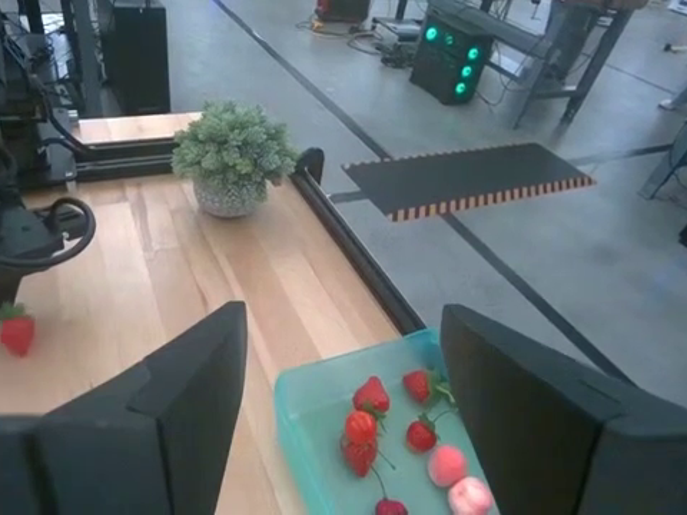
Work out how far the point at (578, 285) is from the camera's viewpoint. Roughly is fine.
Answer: about 86 inches
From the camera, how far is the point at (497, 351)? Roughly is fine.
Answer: about 3 inches
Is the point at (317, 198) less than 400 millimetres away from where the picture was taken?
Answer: no
